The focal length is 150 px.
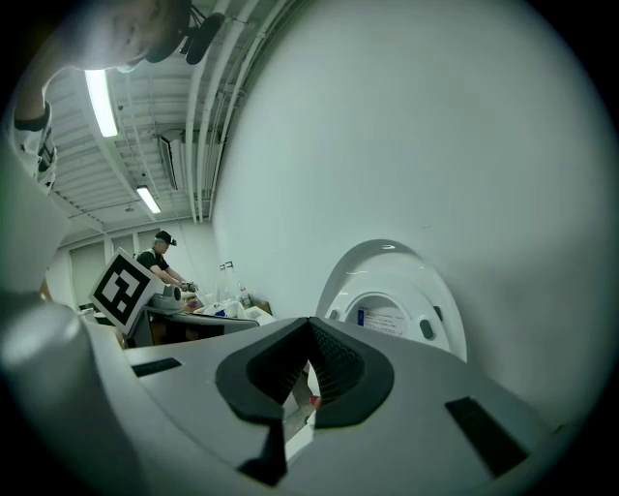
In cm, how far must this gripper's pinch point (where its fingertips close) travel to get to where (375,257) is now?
31.0

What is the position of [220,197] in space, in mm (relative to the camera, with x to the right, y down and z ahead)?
(-1529, -811, 2193)

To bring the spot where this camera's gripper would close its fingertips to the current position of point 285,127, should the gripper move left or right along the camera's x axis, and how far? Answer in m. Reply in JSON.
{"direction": "left", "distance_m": 0.117}

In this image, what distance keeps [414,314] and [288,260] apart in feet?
2.104

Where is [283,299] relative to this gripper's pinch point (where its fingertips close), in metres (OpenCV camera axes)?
(-0.166, 0.319, 0.829)

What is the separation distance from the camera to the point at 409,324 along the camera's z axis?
272 mm

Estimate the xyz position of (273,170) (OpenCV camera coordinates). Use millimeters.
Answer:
(-213, -438, 786)

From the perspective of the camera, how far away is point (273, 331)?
0.083 m

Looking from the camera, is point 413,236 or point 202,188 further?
point 202,188

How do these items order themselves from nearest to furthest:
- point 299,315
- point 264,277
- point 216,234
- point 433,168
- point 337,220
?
point 433,168 → point 337,220 → point 299,315 → point 264,277 → point 216,234

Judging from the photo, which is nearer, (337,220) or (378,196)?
(378,196)

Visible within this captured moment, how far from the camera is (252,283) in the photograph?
144.7cm

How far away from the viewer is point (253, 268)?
51.99 inches

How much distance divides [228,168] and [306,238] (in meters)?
1.659

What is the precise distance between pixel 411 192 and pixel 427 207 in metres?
0.056

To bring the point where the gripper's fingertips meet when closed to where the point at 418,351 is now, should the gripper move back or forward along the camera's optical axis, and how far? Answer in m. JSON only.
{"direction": "back", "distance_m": 0.054}

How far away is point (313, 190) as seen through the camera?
1.857 ft

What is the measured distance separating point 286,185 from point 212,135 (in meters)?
1.630

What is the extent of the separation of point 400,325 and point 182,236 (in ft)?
16.864

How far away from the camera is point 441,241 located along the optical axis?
270mm

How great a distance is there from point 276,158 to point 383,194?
2.128 ft

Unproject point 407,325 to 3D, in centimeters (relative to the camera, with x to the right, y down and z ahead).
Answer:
(22.8, 19.0, 27.4)

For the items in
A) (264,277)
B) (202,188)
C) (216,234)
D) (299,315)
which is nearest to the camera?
(299,315)

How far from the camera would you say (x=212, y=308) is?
1.085 m

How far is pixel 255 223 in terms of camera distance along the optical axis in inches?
43.48

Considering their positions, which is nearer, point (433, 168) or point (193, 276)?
point (433, 168)

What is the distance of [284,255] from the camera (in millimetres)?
822
